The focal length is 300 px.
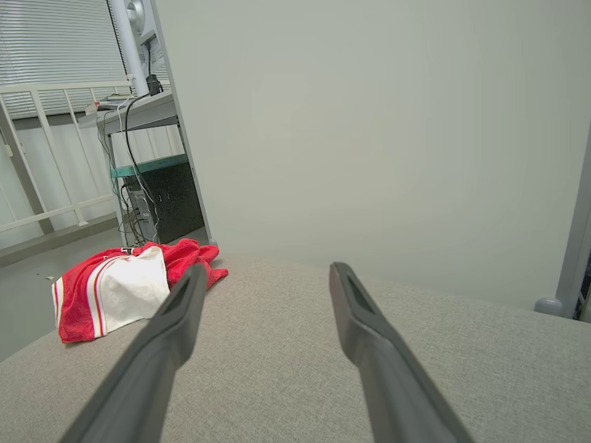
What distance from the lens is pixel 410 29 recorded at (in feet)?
1.88

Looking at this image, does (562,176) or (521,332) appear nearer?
(521,332)

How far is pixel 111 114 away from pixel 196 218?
71.9cm

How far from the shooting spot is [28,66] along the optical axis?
1.81 meters

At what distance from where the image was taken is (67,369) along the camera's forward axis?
0.32 metres

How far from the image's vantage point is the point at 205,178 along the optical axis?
1013 millimetres

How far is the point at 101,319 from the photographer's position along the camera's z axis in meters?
0.39

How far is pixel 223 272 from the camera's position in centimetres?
50.7

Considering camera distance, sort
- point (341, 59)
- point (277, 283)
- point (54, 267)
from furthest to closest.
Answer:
point (54, 267) > point (341, 59) > point (277, 283)

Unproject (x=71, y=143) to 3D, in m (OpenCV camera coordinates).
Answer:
(-1.626, -0.571, 2.072)

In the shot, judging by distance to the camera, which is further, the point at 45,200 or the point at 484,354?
the point at 45,200

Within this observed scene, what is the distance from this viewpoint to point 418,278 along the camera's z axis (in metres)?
0.70

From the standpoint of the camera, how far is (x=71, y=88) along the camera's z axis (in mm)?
1989

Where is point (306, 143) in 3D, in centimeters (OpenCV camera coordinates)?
(2.3, -19.0, 76.1)

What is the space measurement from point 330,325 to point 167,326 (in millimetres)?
295

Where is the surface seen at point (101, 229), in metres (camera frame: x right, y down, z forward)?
(-1.534, 0.056, 2.253)

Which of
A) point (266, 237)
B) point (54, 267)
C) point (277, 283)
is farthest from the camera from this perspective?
point (54, 267)

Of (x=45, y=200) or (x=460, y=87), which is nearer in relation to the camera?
(x=460, y=87)

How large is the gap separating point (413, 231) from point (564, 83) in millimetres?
328

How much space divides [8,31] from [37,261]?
4.819 ft

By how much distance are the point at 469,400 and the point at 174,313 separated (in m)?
0.26

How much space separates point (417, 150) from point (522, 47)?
208 mm

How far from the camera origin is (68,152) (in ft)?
6.76
